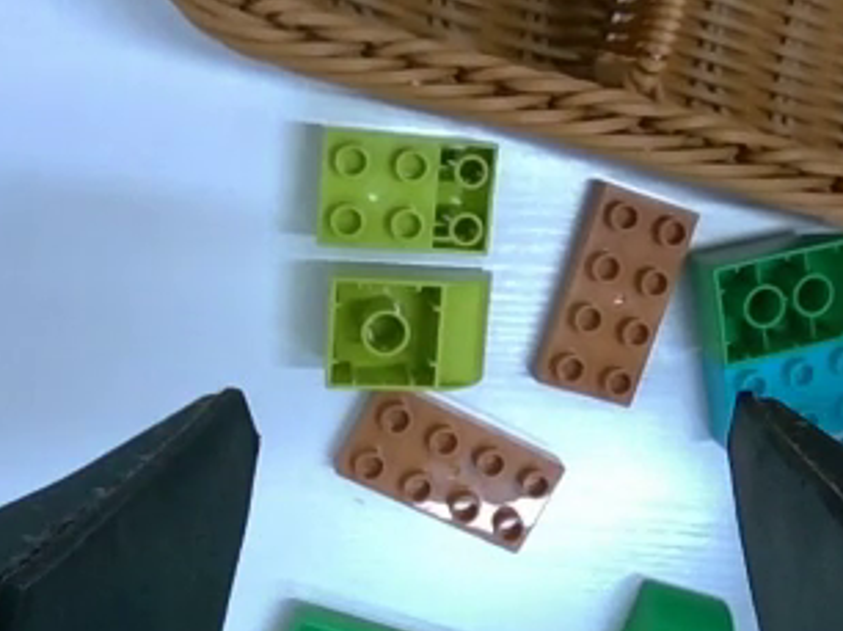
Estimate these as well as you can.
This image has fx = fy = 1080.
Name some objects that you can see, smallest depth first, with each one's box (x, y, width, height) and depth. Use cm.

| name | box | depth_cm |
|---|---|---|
| green toy block | [317, 127, 179, 127] | 29.1 |
| green toy block | [328, 270, 162, 119] | 30.6 |
| brown toy block | [336, 391, 229, 160] | 32.2 |
| brown toy block | [534, 182, 163, 223] | 32.3 |

